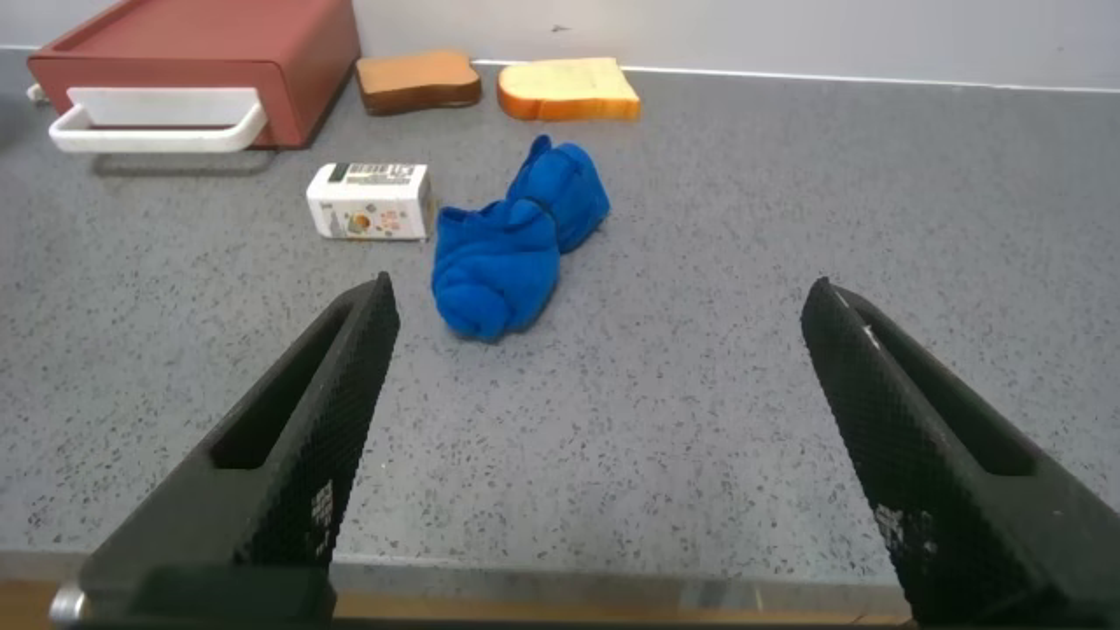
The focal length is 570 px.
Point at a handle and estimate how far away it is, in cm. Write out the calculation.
Position in the image: (228, 107)
Opposite edges: (58, 119), (266, 119)
Span in the image = 266 - 58 = 208 px
Real span ≈ 15.4 cm
Depth = focal length × real span / span in the image = 570 × 15.4 / 208 = 42.2 cm
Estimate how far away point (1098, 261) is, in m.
0.411
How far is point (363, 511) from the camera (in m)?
0.266
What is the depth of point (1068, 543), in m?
0.064
